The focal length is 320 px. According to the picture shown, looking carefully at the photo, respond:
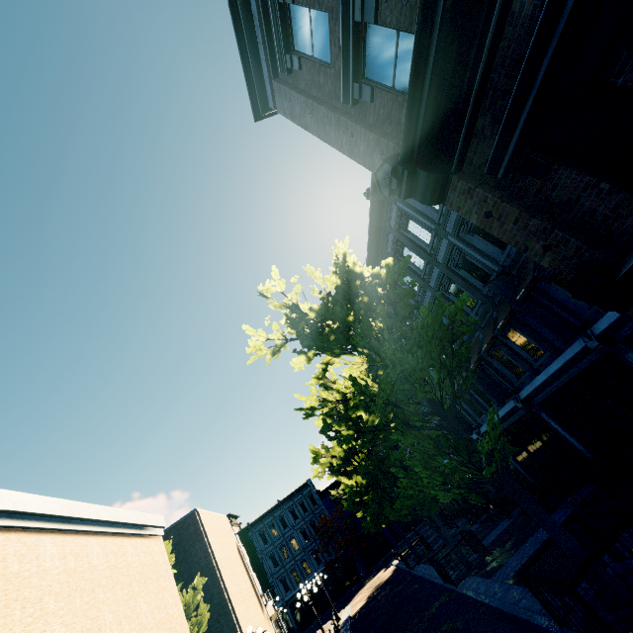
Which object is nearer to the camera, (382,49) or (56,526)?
(382,49)

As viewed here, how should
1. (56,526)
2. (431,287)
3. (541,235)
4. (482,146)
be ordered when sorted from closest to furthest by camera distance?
(541,235) < (482,146) < (56,526) < (431,287)

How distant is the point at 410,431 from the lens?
7.48 metres

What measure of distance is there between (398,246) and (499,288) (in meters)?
5.99

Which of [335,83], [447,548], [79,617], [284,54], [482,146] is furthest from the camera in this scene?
[447,548]

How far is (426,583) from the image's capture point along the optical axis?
1747 cm

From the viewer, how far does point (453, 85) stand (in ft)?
17.4

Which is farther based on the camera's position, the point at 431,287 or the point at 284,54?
the point at 431,287

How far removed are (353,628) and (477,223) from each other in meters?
27.0

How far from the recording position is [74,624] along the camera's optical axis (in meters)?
9.66

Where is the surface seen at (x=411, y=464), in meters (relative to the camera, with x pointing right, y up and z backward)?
(2.61, -4.04, -8.66)

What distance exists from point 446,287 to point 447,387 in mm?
6413

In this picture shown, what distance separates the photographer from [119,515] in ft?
46.4

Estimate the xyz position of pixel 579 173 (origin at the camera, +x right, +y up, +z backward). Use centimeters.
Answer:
(377, 205, -455)

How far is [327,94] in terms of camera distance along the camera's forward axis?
817cm

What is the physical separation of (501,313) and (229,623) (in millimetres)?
24591

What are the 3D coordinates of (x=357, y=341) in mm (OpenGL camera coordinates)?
(1013, -622, -7809)

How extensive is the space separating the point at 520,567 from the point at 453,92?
13.7 m

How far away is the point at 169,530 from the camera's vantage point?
23266 mm

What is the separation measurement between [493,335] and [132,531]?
59.1ft

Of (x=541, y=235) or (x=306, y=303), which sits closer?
(x=541, y=235)

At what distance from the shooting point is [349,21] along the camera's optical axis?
247 inches

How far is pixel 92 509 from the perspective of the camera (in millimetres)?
12758
